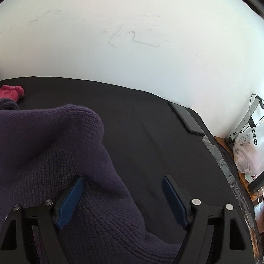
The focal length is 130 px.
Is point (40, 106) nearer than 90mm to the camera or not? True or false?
false
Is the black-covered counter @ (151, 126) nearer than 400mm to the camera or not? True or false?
true
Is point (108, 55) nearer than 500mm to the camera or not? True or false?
true
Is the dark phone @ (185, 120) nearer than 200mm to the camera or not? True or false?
false
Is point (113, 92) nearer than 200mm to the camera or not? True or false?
false
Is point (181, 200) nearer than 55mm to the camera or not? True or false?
false
